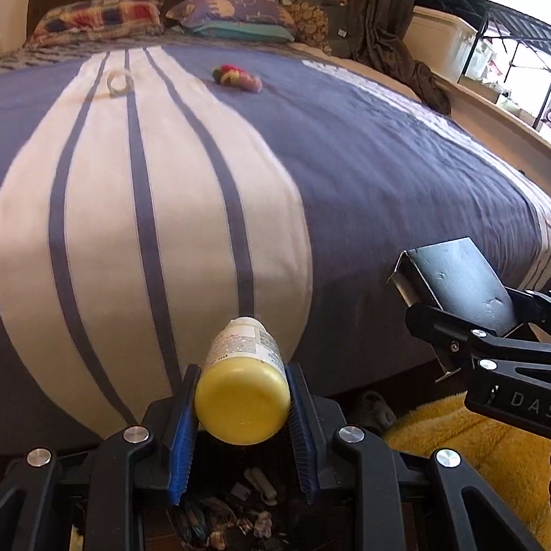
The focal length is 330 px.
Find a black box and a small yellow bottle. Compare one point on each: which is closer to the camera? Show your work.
Black box: at (459, 280), depth ≈ 15.9 cm
Small yellow bottle: at (242, 392), depth ≈ 9.4 cm
Comparison: 9.4 < 15.9
Closer to the camera: small yellow bottle
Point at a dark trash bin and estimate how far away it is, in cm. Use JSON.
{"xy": [228, 522], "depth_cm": 44.7}
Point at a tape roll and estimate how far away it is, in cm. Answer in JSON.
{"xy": [119, 82], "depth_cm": 36.6}
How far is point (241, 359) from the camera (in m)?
0.097
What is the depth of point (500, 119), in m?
0.754
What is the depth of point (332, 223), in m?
0.216
